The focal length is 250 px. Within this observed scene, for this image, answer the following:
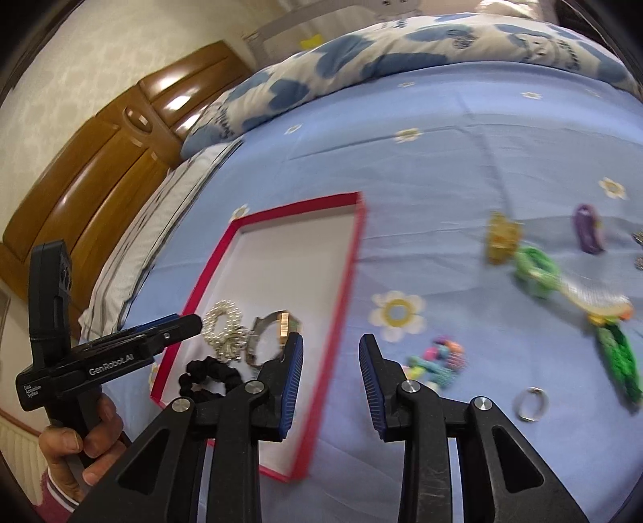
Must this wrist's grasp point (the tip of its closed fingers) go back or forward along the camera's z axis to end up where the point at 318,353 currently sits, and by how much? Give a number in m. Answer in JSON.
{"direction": "forward", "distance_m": 0.076}

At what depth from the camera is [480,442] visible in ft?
0.160

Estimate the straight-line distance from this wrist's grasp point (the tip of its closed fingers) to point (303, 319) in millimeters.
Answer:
106

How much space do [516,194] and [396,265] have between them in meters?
0.161

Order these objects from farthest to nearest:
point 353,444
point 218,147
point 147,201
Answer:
point 147,201
point 218,147
point 353,444

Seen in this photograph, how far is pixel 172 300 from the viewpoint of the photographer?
36.5cm

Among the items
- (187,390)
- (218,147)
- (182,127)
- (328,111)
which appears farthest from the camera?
(182,127)

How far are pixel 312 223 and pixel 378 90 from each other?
49.9 cm

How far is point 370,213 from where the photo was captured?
10.92 inches

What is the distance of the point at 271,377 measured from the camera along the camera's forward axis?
0.283 feet

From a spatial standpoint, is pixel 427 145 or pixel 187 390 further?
pixel 427 145

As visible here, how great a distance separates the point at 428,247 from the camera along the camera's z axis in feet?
0.719

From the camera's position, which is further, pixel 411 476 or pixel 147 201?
pixel 147 201

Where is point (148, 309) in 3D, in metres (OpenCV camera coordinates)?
(-0.352, 0.065, 0.393)

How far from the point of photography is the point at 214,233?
0.423 meters

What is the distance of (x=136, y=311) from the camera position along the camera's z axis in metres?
0.416

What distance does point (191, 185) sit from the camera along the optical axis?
0.611 metres

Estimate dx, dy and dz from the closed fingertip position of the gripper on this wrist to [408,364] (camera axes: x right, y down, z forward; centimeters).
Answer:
(5.9, 2.9, 4.0)

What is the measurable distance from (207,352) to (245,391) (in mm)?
223

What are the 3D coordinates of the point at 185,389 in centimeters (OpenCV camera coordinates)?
(-15.1, 12.0, 21.3)

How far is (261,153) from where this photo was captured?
0.555 meters

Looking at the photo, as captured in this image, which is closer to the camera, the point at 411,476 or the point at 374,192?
the point at 411,476

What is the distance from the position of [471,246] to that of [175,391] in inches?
14.42

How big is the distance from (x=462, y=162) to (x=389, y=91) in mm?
392

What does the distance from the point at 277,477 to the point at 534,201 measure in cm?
33.8

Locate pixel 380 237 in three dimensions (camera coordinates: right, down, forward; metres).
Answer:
(0.055, -0.040, 0.251)

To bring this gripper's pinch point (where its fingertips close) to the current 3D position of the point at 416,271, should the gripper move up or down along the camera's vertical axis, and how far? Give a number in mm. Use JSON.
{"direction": "up", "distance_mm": 41}
